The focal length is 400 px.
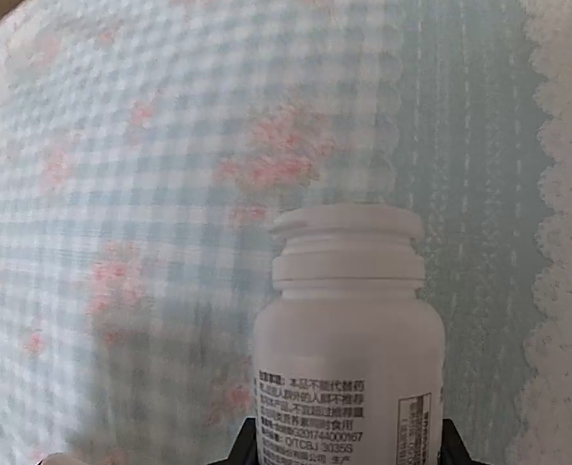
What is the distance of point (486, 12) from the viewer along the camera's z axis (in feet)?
0.491

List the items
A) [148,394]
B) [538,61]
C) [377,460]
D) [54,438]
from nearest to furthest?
[377,460], [538,61], [148,394], [54,438]

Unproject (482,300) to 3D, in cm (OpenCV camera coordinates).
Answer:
(6.8, 2.1, 12.4)

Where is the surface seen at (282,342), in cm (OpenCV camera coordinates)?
(-0.1, 2.3, 8.1)

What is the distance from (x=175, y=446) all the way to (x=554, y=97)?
8.76 inches

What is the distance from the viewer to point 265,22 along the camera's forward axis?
0.633ft

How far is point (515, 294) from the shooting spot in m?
0.120

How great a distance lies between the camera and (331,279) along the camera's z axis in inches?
3.19

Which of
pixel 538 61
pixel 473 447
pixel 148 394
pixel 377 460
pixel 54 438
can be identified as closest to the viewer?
pixel 377 460

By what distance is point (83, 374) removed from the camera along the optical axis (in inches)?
7.40

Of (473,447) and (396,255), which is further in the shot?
(473,447)

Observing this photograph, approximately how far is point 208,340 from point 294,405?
0.093 meters

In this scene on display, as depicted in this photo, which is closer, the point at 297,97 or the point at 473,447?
the point at 473,447

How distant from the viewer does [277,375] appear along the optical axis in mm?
80

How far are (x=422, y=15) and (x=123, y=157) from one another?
0.546 feet

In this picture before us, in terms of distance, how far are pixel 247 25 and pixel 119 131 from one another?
0.091 m

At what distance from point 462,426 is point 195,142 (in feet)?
0.554

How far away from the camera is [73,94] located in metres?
0.249

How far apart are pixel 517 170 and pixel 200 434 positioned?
16.8 cm

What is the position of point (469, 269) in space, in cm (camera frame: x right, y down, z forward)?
(6.4, 1.1, 12.9)

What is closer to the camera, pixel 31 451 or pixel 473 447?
pixel 473 447

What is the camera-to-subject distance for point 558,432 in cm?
10.2

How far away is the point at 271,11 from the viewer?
0.194 m
